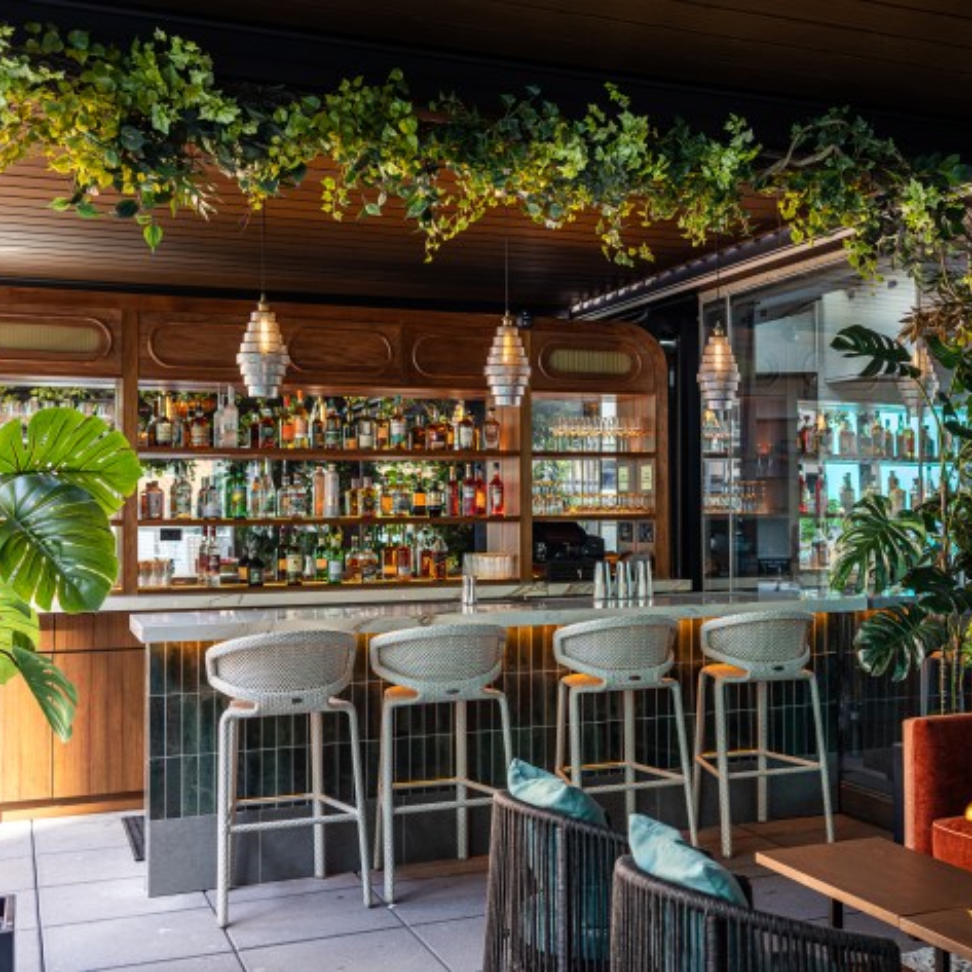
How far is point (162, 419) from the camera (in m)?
8.266
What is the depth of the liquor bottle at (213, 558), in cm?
842.2
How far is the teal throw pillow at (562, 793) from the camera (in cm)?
327.1
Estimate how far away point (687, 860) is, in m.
2.658
